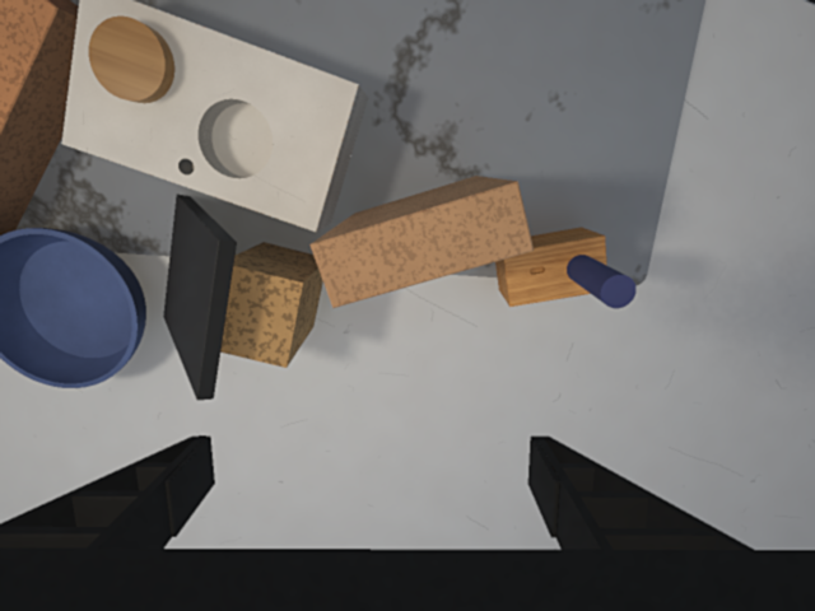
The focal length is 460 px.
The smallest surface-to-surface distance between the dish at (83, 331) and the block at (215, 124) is 65 mm.
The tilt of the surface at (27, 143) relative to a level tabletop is 90 deg.
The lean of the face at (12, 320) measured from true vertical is 24 deg.
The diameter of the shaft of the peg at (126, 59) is 44 mm.
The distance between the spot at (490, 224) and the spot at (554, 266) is 129 mm.
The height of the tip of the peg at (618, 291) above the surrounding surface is 62 mm.
